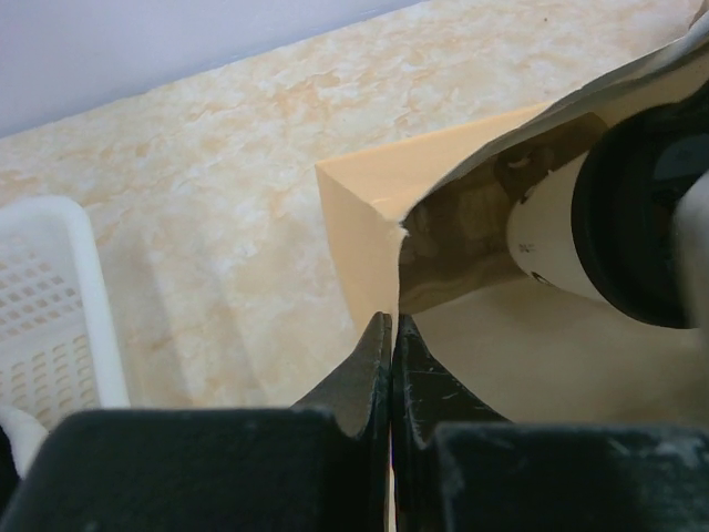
- What's the depth of the point at 332,62 in this frame? Reply in plain English.
- Somewhere near 532mm.
- Estimate, in the real 3D scene, the distance from the point at 615,137 to the point at 116,114. Reply in plain English.
- ~515mm
- From this vantage point, how far off is the point at 392,318? Reply in plain English.
- 138mm or so.
- closer to camera: the point at 615,137 or the point at 233,94? Reply in plain English.
- The point at 615,137, by the look of it.
- From the camera, how far is the point at 290,122? Reply in plain English.
- Its depth is about 492mm.
- Judging from the image, how far is the point at 332,62 from the point at 173,126? Reply in plain English.
- I'd say 184mm.
- Tell me if the point at 116,114 is nearer to the camera than 300mm.
- Nope.
- Estimate depth: the point at 173,126. Reply in plain English.
- It's about 511mm away.
